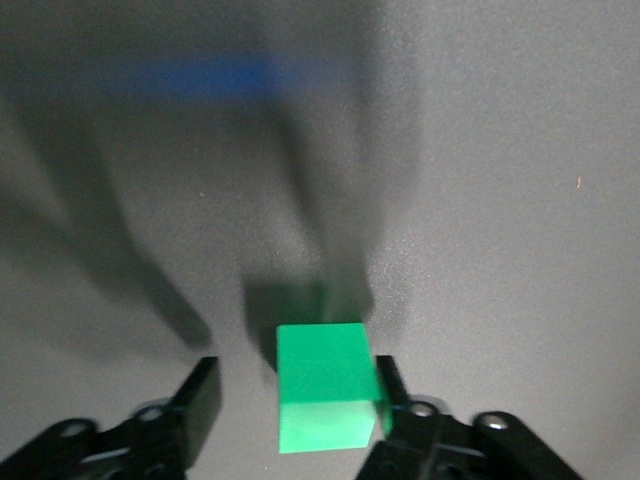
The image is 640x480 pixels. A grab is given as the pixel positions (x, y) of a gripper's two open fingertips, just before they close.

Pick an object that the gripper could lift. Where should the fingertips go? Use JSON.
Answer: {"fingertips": [[248, 370], [383, 363]]}

